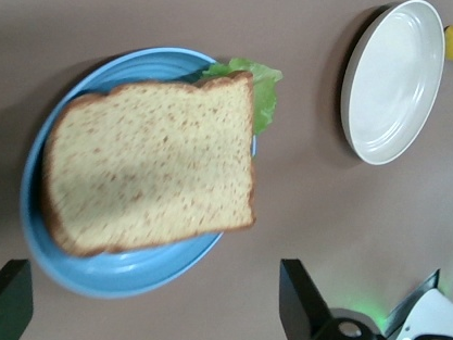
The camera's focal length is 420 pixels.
What's the minimum gripper opening that fits around the bottom bread slice? Measure in m. Format: JSON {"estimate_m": 0.157}
How much distance separates the camera from the blue plate? Measure in m. Format: JSON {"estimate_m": 0.349}
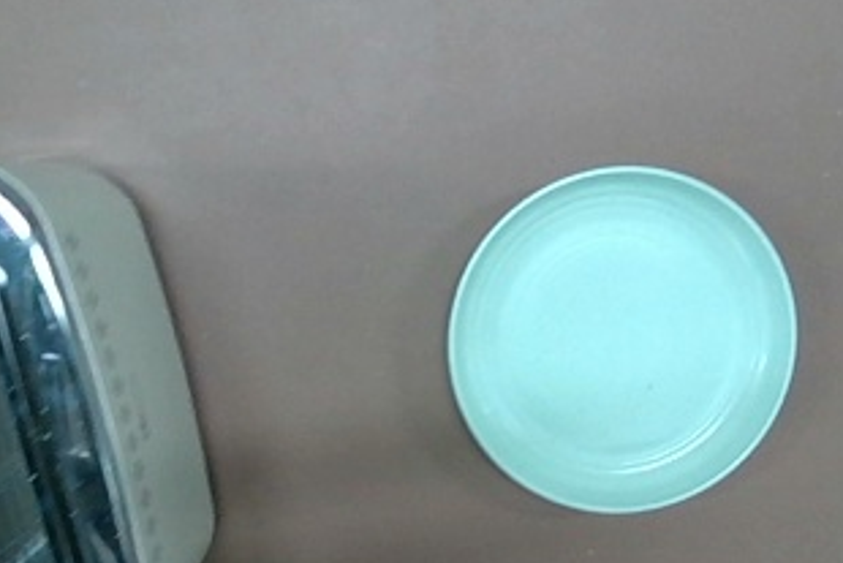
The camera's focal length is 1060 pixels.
What's the minimum gripper opening that fits around the pale green plate? Measure in m. Format: JSON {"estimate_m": 0.199}
How much distance separates the camera from the pale green plate? Measure in m. Format: JSON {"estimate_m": 0.613}
